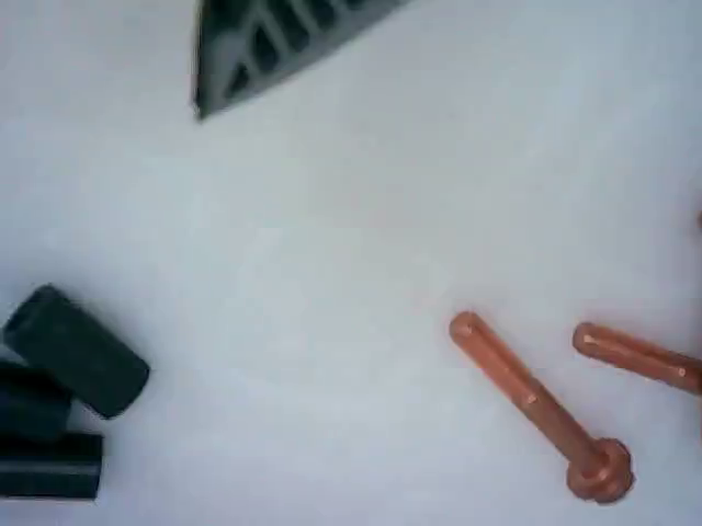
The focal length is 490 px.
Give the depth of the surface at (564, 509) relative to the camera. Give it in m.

0.199 m

